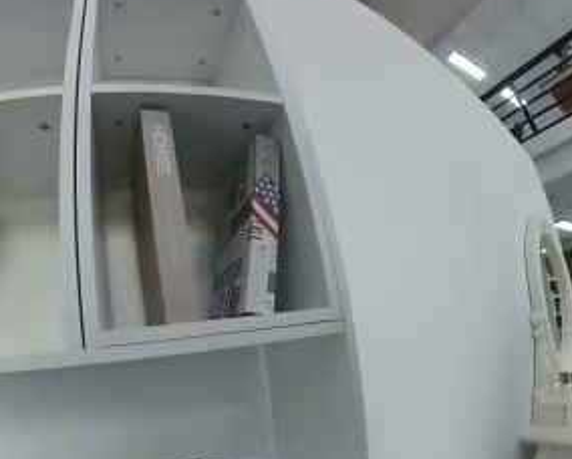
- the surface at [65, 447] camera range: 30.5 cm
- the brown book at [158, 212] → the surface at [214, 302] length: 21.2 cm
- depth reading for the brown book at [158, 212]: 31.3 cm
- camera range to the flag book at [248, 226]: 38.6 cm
